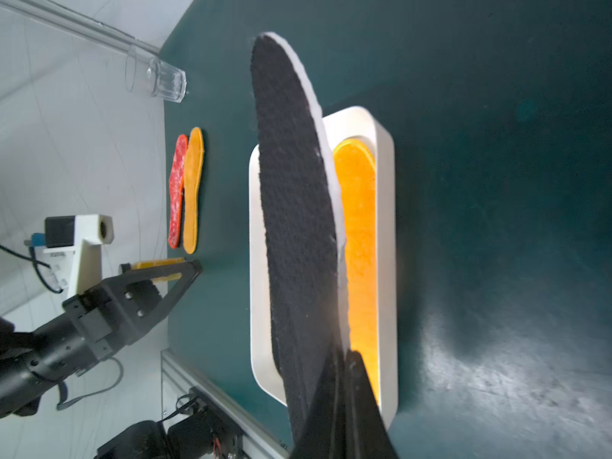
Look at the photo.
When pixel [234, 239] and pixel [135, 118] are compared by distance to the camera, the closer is pixel [234, 239].
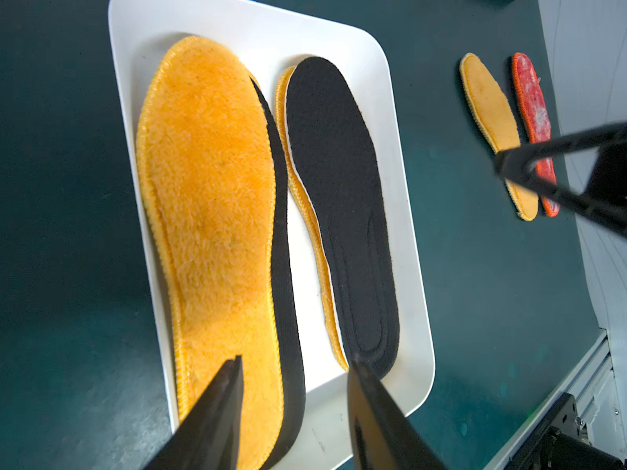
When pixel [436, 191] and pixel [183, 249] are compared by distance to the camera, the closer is pixel [183, 249].
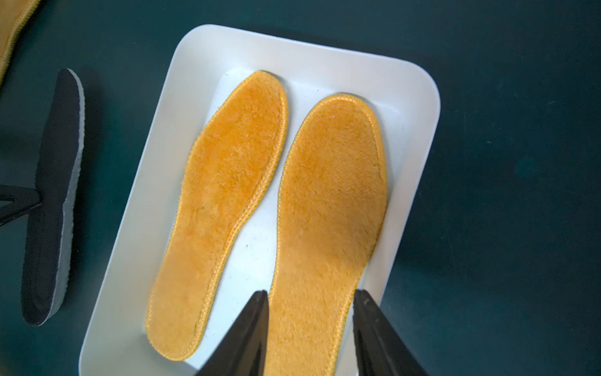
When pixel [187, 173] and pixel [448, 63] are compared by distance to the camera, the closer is pixel [448, 63].
